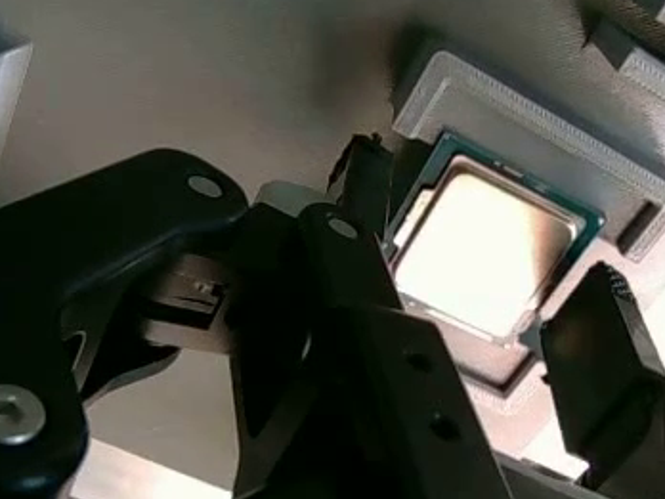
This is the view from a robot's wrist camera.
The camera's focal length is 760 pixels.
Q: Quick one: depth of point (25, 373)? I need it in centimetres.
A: 7.4 centimeters
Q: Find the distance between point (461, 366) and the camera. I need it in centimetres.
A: 16.9 centimeters
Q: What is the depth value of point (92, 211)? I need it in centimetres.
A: 9.9 centimeters
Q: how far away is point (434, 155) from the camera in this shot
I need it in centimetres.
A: 14.4 centimeters
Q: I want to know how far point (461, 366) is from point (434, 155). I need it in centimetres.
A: 5.1 centimeters
